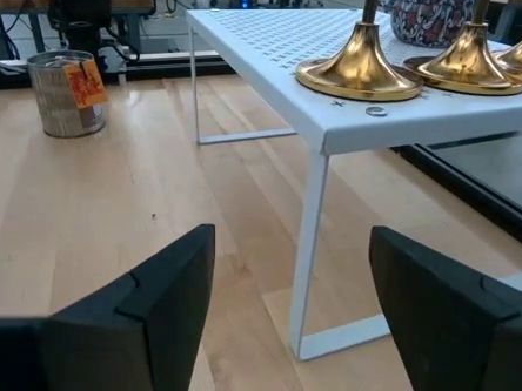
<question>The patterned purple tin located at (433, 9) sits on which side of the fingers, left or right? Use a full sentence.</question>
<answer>Relative to the end effector, the patterned purple tin located at (433, 9) falls on the right.</answer>
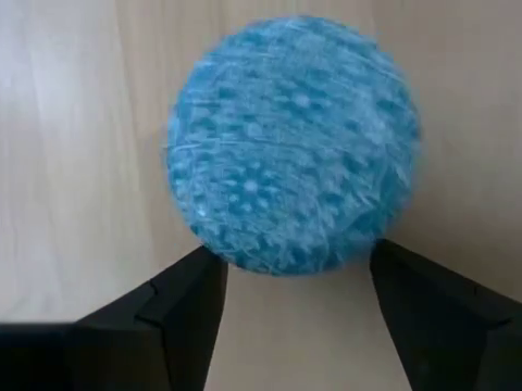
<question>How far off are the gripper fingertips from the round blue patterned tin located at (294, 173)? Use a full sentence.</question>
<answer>Distance from the claw tips to the round blue patterned tin located at (294, 173) is estimated at 44 mm.</answer>
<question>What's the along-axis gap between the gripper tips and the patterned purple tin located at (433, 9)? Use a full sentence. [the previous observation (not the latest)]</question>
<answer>For the fingertips to be even with the patterned purple tin located at (433, 9), the arm must advance 207 mm.</answer>
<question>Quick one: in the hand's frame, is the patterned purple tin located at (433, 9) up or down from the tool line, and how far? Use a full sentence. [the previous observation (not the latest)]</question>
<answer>According to the wrist camera, the patterned purple tin located at (433, 9) sits relative to the claw's center line at 74 mm up.</answer>
